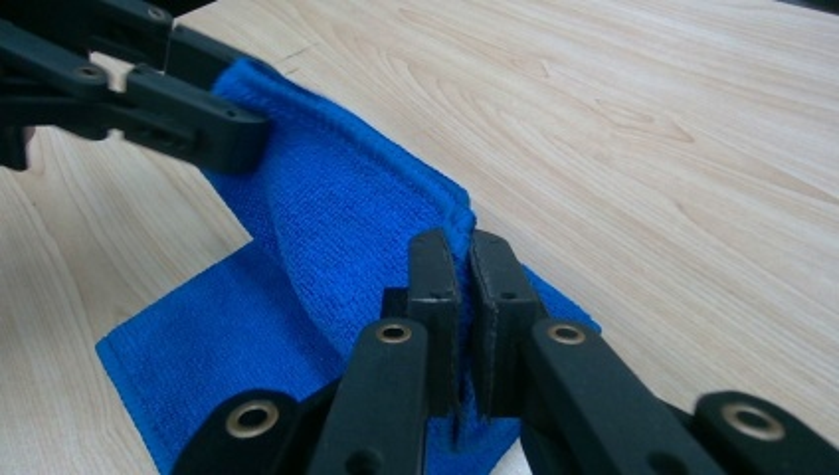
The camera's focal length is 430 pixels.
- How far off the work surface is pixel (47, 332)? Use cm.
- 0.0 cm.
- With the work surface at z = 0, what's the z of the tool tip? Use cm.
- 7.8 cm.
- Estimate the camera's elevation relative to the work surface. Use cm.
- 17.2 cm.
